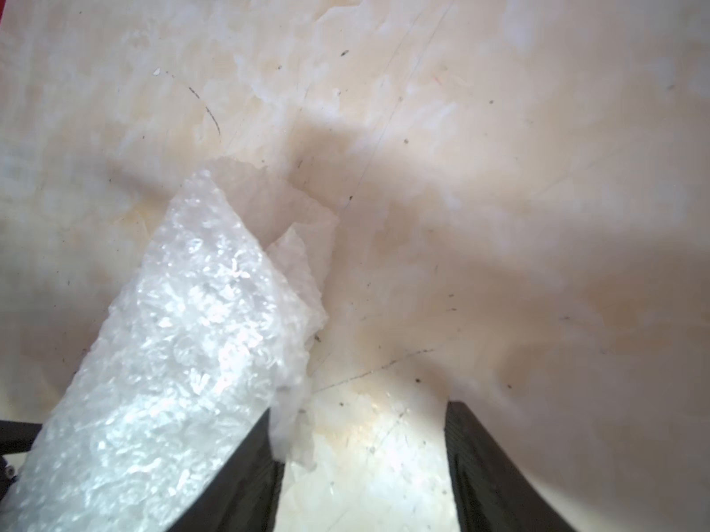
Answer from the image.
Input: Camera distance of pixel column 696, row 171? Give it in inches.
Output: 3.6 inches
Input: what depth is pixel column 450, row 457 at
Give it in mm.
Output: 94 millimetres
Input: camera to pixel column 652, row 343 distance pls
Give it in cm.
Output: 9.4 centimetres
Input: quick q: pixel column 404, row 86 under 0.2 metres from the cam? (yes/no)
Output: yes
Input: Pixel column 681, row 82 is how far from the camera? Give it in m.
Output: 0.095 metres
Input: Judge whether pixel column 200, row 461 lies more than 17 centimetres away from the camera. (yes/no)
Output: no
